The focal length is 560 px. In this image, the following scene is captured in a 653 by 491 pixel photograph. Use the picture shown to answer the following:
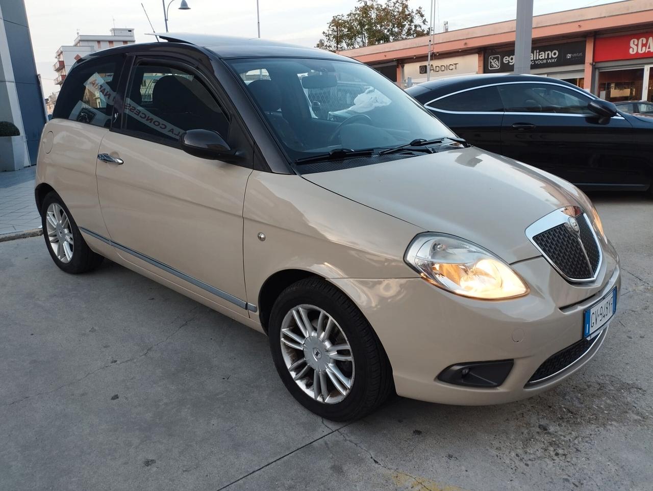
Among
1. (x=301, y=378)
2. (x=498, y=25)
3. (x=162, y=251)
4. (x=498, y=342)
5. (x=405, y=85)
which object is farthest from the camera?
(x=405, y=85)

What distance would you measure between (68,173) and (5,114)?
1039cm

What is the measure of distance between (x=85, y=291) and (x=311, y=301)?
2607 millimetres

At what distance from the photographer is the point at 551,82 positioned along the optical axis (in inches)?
261

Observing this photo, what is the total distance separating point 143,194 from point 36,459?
157 cm

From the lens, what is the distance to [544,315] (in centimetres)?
220

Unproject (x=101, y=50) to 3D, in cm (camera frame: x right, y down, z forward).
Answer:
(-171, -149, 423)

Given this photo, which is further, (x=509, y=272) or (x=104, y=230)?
(x=104, y=230)

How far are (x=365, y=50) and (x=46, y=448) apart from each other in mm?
36568

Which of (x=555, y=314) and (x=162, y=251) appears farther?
(x=162, y=251)

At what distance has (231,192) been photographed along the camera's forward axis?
111 inches

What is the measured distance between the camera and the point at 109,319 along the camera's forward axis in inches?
152

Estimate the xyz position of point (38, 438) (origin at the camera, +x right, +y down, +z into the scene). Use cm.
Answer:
(-134, 90, 257)

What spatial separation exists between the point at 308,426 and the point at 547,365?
1114 mm

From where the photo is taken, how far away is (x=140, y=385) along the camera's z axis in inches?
119

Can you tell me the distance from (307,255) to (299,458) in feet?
2.89

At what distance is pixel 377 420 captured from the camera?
2654mm

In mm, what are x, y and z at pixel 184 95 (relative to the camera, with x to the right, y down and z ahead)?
(-826, -878, 3244)

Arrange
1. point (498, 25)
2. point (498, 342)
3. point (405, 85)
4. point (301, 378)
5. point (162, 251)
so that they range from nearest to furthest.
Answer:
point (498, 342)
point (301, 378)
point (162, 251)
point (498, 25)
point (405, 85)

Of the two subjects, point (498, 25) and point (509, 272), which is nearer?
point (509, 272)

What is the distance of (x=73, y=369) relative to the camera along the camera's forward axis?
3201mm

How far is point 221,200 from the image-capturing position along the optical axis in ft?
9.41

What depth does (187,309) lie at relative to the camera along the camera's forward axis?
399 cm
